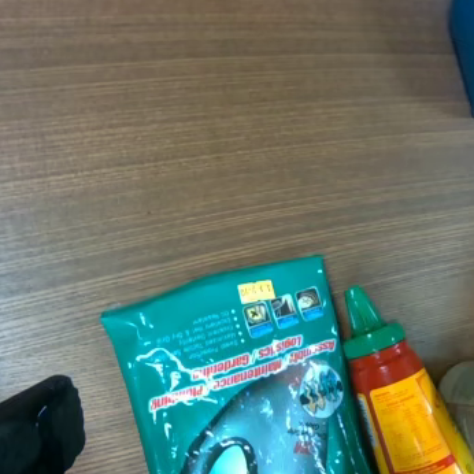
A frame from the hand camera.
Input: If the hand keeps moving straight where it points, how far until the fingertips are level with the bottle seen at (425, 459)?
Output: 4.0 in
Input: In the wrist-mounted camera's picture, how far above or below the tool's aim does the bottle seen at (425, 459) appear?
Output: down: 5.9 in
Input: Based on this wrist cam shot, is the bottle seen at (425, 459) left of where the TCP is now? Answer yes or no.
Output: no
